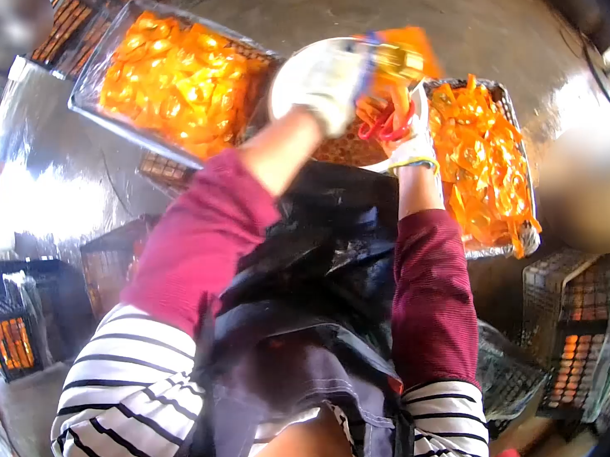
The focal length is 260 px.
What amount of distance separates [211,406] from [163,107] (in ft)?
1.912

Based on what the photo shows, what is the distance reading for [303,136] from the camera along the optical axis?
0.258 m

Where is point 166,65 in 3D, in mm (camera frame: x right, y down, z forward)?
(-312, -385, 445)

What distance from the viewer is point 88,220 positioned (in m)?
0.988

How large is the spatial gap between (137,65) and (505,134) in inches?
36.28

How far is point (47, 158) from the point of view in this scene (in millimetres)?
1082

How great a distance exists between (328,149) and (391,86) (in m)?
0.357

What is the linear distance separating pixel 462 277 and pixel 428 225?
0.074 m

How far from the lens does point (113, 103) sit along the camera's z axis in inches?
16.95

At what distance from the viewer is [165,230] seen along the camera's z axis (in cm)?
21.2

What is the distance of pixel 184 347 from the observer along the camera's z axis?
161 millimetres

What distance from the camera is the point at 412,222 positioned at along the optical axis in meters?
0.294

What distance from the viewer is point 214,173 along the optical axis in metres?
0.230

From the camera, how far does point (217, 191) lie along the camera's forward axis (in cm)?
23.5

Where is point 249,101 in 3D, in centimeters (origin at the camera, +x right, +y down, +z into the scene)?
(-12.5, -30.5, 55.0)

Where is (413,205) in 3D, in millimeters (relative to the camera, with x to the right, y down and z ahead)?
(142, -29, 313)
